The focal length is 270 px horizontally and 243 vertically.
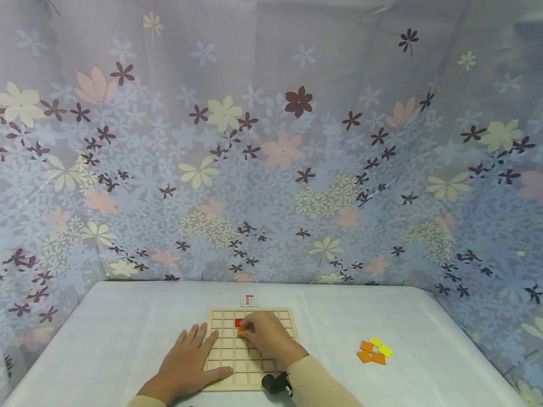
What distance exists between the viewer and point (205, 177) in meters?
0.63

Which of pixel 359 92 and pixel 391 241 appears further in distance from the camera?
pixel 391 241

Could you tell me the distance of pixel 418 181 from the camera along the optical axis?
746 millimetres

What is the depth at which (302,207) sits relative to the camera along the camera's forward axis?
0.69 m

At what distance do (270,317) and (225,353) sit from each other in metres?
0.15

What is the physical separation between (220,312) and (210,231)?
239 mm

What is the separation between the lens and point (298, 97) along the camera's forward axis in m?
0.54

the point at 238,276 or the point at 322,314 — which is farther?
the point at 238,276

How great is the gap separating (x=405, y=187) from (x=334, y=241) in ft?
0.80

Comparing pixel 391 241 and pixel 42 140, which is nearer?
pixel 42 140

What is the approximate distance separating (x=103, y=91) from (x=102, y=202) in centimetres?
29.9

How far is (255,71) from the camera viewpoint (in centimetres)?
50.7

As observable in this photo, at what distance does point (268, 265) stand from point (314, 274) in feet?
0.49

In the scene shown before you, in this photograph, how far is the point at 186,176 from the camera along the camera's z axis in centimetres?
61.9

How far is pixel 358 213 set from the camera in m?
0.74

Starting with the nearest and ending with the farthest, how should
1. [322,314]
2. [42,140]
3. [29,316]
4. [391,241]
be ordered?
[42,140] → [29,316] → [322,314] → [391,241]

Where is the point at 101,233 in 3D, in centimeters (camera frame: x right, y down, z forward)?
(-45.7, 8.9, 70.1)

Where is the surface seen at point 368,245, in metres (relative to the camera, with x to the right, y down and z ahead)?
(0.277, 0.135, 0.814)

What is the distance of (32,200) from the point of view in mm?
490

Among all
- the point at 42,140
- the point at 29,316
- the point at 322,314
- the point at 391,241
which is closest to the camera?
the point at 42,140

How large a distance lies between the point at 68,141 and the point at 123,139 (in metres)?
0.11

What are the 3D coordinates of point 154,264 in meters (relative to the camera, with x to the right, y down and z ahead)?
(-0.347, 0.201, 0.787)

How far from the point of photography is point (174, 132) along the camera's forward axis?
567mm
